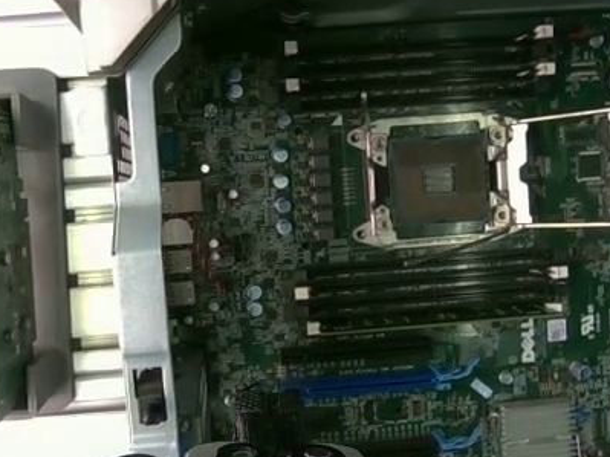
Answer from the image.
[request] Which of the spot at pixel (358, 387) or the gpu at (0, 254) is the shorter distance from the camera?
[reply] gpu at (0, 254)
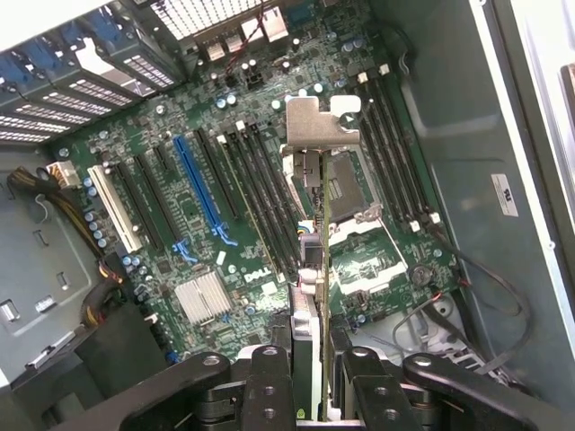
[request] Which of the motherboard at (189, 224) or the spot at pixel (534, 274) is the shorter distance from the camera?
[reply] spot at pixel (534, 274)
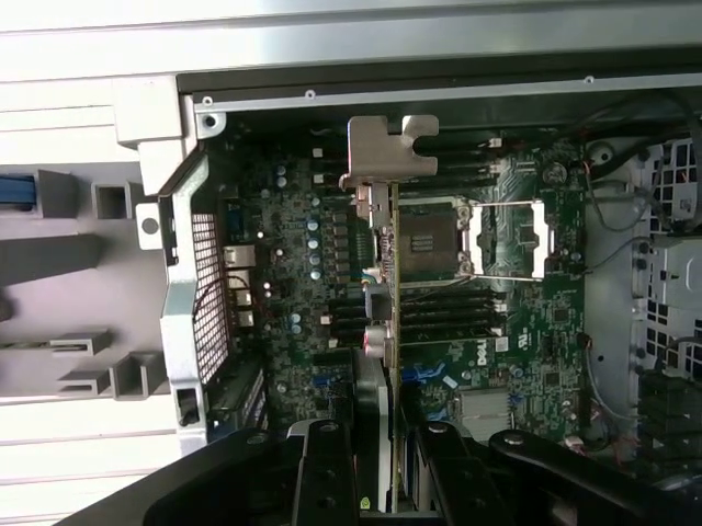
[request] Which of the spot at pixel (697, 407) or the spot at pixel (177, 502) is the shorter distance from the camera?
[reply] spot at pixel (177, 502)
